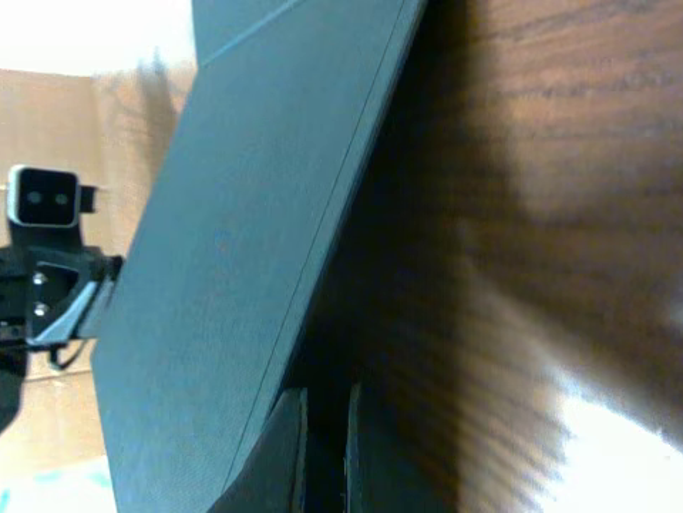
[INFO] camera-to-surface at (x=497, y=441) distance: 11.0 cm
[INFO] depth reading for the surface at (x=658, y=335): 7.8 cm
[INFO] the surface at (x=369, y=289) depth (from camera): 14.6 cm
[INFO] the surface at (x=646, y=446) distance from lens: 8.2 cm
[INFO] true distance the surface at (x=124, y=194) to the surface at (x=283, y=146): 57.8 cm
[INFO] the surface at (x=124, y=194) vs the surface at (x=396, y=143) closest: The surface at (x=396, y=143)
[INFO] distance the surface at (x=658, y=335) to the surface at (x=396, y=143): 7.2 cm
